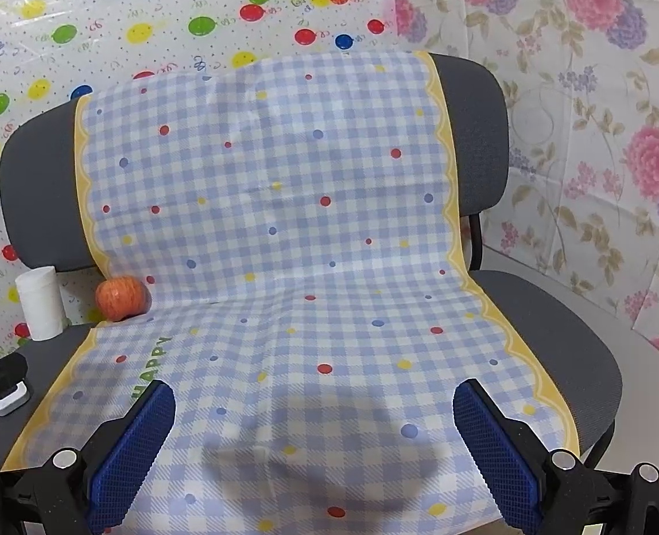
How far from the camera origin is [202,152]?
0.457m

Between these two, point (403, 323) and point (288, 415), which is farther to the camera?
point (403, 323)

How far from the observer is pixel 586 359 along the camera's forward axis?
0.325 meters

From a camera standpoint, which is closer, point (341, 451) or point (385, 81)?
point (341, 451)

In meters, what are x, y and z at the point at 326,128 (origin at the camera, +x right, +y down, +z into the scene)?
(-0.003, -0.203, 0.489)

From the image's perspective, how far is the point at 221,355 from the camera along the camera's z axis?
1.219 feet

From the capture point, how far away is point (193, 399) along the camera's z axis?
31.3 cm

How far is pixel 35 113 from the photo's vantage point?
0.447 m

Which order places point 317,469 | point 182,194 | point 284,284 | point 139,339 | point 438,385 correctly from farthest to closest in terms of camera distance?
point 284,284 → point 182,194 → point 139,339 → point 438,385 → point 317,469

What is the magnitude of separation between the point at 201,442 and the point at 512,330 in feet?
1.215

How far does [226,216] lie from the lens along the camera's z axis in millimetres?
492

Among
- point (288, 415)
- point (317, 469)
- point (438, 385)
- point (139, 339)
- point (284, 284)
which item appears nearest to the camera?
point (317, 469)

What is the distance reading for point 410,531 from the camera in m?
0.237

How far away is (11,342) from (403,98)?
37.57 inches

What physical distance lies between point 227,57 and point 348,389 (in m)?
0.643

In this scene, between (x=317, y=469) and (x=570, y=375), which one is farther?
(x=570, y=375)

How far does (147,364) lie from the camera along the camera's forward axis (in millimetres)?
372

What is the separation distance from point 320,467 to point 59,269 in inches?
20.36

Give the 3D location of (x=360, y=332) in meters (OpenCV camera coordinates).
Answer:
(0.037, 0.077, 0.417)

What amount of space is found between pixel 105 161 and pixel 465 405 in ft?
1.792

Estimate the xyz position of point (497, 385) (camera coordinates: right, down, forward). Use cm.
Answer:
(17.4, 11.8, 32.0)

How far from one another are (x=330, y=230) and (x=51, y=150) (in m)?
0.478

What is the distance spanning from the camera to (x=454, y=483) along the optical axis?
0.238 m
